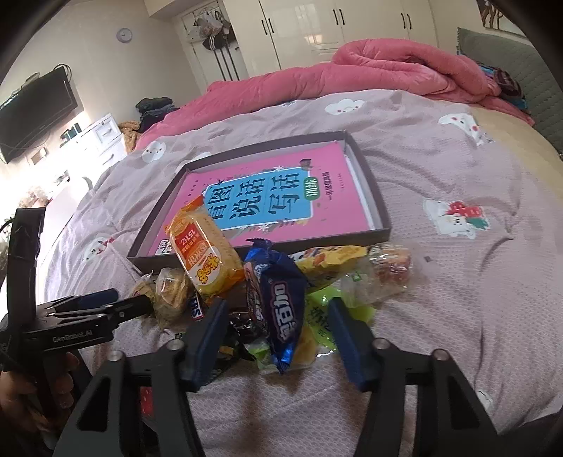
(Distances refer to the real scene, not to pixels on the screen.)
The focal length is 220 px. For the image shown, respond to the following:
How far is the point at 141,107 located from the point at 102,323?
2.49 m

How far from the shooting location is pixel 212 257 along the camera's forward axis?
165 mm

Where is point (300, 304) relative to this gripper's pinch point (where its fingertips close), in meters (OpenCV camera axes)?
(0.011, -0.002, -0.007)

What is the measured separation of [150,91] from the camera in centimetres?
171.6

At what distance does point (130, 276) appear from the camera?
0.800ft

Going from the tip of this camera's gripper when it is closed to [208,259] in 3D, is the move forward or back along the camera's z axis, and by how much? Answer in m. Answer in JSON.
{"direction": "forward", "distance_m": 0.037}

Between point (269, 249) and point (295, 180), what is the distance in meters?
0.19

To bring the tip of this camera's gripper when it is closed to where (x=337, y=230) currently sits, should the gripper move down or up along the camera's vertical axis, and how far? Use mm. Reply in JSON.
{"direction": "up", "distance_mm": 53}

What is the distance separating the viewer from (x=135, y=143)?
4.249ft

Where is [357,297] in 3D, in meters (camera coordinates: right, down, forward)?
(0.059, 0.039, 0.153)

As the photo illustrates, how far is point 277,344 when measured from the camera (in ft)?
0.39

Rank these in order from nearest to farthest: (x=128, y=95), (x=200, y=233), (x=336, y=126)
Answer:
1. (x=200, y=233)
2. (x=336, y=126)
3. (x=128, y=95)

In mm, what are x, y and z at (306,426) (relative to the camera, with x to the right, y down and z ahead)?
(19, 126, 111)

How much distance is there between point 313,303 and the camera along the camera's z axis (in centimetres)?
16.8

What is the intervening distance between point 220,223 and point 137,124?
1.92 m

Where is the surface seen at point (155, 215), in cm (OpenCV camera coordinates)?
(-19.0, -4.7, 29.2)

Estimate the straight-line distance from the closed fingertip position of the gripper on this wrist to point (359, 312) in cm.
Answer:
6.1

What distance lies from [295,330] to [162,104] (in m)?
2.52

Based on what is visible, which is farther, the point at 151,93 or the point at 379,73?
the point at 151,93

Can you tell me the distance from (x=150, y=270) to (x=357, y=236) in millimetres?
241

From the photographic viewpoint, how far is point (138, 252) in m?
0.25

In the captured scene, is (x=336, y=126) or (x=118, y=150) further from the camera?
(x=118, y=150)

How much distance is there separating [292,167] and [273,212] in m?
0.10

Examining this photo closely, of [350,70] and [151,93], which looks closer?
[350,70]

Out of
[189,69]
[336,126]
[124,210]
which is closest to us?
[336,126]

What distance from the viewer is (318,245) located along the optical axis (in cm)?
18.4

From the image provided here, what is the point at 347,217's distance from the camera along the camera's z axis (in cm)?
22.3
